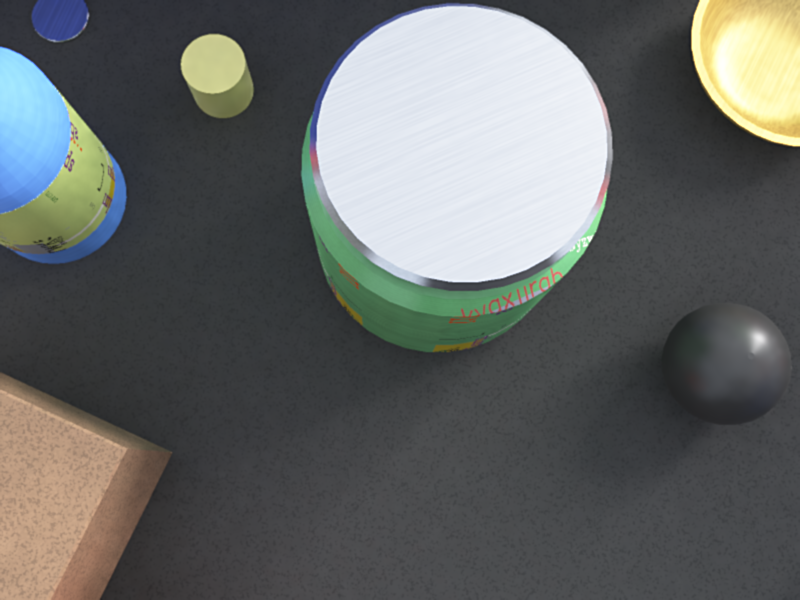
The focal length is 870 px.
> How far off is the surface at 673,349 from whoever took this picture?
about 300 millimeters
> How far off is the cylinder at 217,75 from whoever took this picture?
about 319 millimeters
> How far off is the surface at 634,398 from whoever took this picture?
about 324 millimeters
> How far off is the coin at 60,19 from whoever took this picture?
about 343 millimeters
